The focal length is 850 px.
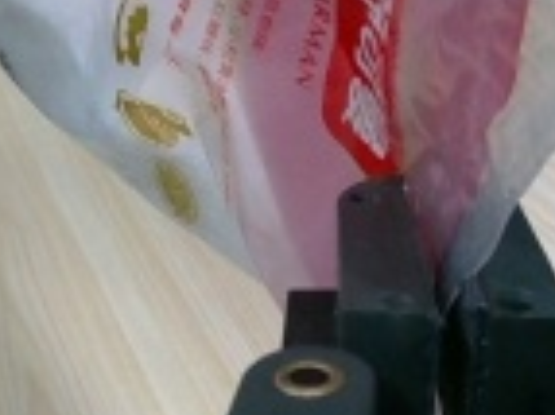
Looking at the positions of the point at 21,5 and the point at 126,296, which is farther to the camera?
the point at 126,296

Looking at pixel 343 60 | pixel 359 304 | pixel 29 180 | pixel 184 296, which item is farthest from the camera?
pixel 29 180

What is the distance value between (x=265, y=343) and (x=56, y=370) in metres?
0.084

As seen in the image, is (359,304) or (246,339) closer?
(359,304)

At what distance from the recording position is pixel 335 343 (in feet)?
0.284

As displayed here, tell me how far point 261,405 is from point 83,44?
0.130m

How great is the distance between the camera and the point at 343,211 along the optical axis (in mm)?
103

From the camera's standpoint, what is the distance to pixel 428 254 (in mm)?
96

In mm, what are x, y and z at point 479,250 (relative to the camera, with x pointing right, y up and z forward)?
(21, -4, 87)

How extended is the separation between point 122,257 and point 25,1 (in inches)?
8.07

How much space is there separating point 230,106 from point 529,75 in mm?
86

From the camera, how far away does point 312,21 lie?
13.6 centimetres

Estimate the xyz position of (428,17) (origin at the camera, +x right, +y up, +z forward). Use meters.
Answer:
(0.019, 0.024, 0.105)

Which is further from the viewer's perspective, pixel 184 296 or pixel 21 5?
pixel 184 296

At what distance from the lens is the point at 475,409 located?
80 millimetres

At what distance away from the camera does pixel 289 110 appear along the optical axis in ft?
0.498

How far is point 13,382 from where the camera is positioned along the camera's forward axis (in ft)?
1.112

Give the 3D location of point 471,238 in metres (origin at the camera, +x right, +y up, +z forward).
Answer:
(0.021, -0.003, 0.089)

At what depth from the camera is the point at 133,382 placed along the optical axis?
0.325m

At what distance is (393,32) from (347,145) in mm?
29

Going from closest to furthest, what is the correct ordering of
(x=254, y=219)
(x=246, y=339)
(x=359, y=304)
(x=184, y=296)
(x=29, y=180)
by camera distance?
(x=359, y=304)
(x=254, y=219)
(x=246, y=339)
(x=184, y=296)
(x=29, y=180)

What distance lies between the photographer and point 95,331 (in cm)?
34.9
